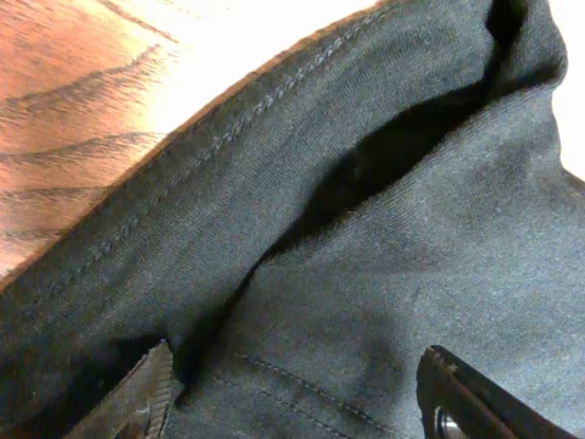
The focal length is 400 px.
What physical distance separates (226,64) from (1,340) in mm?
76

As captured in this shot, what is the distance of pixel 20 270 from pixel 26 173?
0.021 m

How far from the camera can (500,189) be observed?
0.114 metres

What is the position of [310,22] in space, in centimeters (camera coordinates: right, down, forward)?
(0.4, -4.7, 9.3)

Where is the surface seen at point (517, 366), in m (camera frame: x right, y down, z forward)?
(0.079, 0.051, 0.136)

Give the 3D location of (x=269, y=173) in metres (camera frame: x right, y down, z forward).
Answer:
(-0.005, -0.011, 0.095)

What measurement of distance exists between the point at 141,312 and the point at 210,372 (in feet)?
0.078

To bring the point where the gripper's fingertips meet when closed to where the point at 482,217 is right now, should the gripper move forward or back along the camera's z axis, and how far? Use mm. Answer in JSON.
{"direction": "forward", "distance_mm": 18}

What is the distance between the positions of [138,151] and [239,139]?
2.2 centimetres

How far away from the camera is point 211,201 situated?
0.298 ft

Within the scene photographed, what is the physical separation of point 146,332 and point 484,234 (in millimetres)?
95

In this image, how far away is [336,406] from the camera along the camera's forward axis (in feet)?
0.375

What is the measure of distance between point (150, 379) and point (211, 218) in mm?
37

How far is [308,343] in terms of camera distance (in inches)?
4.30

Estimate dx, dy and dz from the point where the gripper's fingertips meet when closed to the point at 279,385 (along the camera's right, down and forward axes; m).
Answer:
(-0.004, 0.011, 0.013)

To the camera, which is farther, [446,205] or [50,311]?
[446,205]

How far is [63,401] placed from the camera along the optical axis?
0.281ft

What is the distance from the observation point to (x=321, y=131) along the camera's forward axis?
9.8 cm

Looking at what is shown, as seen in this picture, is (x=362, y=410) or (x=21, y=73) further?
(x=362, y=410)

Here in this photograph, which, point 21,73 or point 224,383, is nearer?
point 21,73

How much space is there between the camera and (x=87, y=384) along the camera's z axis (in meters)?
0.092

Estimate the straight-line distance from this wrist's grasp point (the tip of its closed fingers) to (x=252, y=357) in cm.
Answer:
1.5

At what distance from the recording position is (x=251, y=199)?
0.095m

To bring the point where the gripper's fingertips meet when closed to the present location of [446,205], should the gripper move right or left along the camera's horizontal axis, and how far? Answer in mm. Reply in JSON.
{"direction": "right", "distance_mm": 43}

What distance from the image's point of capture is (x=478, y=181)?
11.2cm
